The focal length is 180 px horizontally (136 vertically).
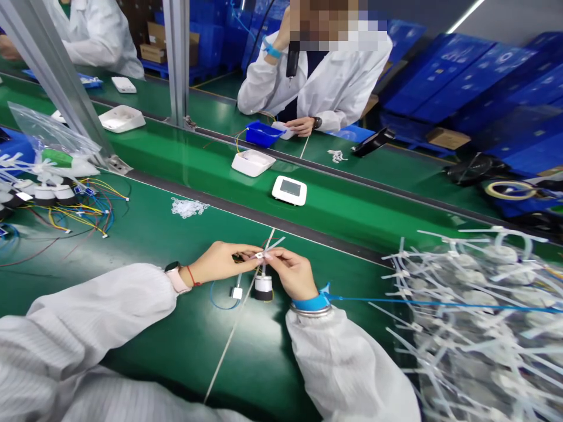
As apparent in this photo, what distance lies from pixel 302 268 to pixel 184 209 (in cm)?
26.9

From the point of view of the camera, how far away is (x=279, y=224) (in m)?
0.436

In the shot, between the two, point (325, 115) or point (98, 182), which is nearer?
point (98, 182)

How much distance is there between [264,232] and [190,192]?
21.7 cm

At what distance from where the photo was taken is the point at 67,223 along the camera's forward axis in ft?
0.790

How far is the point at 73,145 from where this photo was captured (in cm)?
25.5

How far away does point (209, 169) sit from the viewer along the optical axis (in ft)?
1.775

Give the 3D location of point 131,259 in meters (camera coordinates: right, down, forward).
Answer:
(-0.255, 0.115, 0.259)

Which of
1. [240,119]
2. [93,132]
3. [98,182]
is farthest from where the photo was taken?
[240,119]

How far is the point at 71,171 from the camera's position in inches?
10.67

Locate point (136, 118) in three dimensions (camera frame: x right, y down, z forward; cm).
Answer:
(-44.1, -39.1, 46.9)

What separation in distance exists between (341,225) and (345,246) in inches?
2.87

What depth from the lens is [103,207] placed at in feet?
0.910

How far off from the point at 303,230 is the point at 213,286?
251mm

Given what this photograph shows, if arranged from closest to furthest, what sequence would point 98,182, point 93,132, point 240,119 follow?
point 93,132 → point 98,182 → point 240,119

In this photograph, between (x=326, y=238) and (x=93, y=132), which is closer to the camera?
(x=93, y=132)

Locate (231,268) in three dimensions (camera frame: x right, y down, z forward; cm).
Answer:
(-7.3, 11.5, 26.6)

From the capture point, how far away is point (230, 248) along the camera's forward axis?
279 mm

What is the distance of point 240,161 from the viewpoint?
1.655ft

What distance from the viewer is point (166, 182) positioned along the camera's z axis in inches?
15.78

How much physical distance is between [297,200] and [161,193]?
0.340 meters

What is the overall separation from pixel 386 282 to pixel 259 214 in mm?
314
